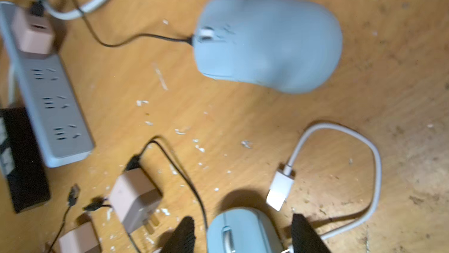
[INFO] alignment offset from the tool axis to the wireless mouse seen at (266, 41): Right 16 mm / up 69 mm.
[INFO] forward distance from the jaw tips along the gripper's axis to the wireless mouse seen at (266, 41): 63 mm.
[INFO] axial distance tip to the short white lead seen at (379, 173): 36 mm.
[INFO] end effector approach offset of the bare USB plug seen at (280, 189): 49 mm.
[INFO] the bare USB plug seen at (280, 189) left/right of gripper: Right.
[INFO] hand lateral shift for the short white lead seen at (379, 173): Right 89 mm.
